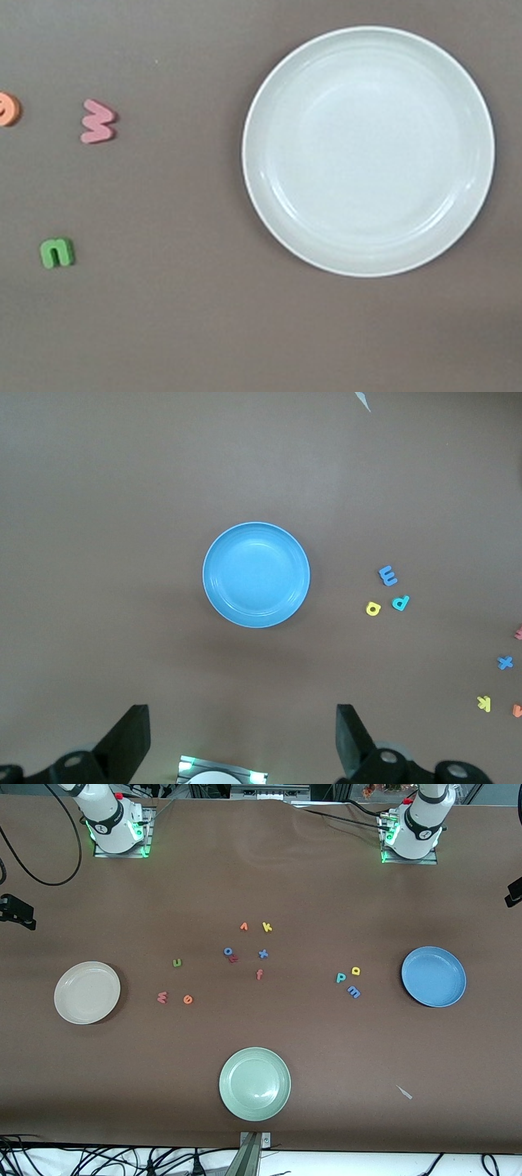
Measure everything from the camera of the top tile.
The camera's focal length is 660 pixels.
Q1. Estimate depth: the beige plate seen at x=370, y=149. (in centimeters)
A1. 53.4 cm

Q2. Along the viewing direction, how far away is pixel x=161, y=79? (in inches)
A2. 21.6 in

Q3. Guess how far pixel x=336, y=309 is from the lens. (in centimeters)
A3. 56.6 cm

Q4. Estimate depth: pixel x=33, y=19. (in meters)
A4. 0.553 m

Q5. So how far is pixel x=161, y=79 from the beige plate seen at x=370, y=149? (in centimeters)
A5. 17.9 cm

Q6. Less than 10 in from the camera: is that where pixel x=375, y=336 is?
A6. No

